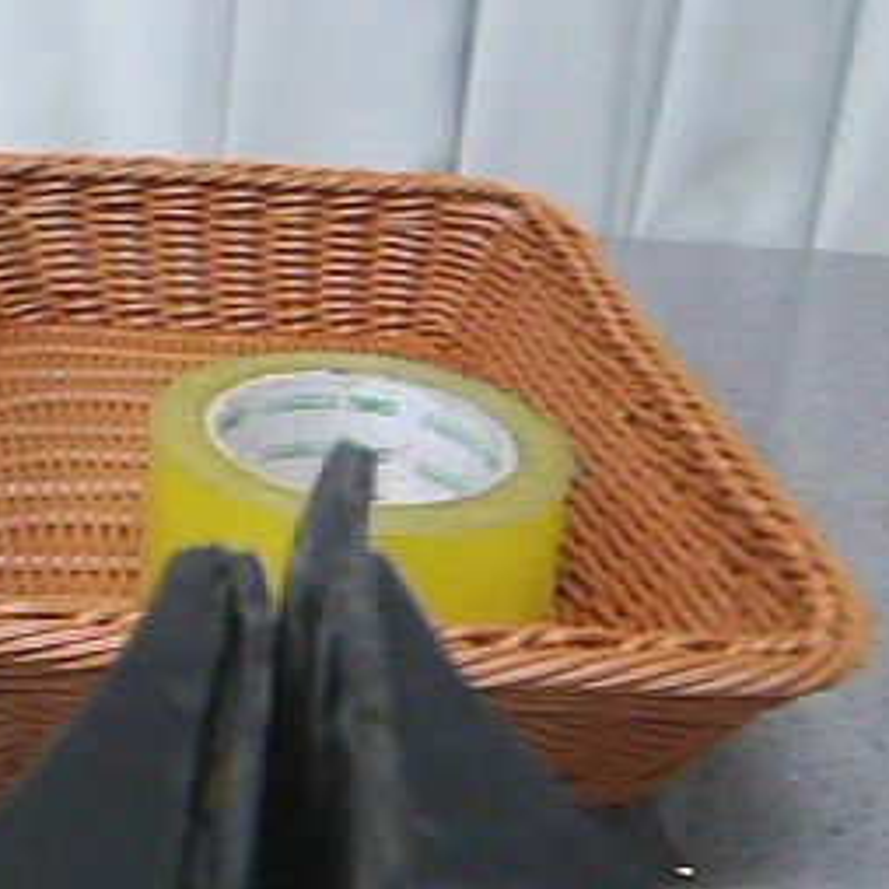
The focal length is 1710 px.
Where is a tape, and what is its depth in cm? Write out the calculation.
Position in the image: (470, 516)
Opposite edges: (152, 459), (562, 508)
Size in the image = sqrt((562 - 152)^2 + (508 - 459)^2) = 413 px
Real size ≈ 10.1 cm
Depth = focal length * real size / size in the image = 1710 * 10.1 / 413 = 41.8 cm
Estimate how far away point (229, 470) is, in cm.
41.7
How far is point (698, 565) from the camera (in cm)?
44.3
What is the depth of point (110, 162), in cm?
64.8
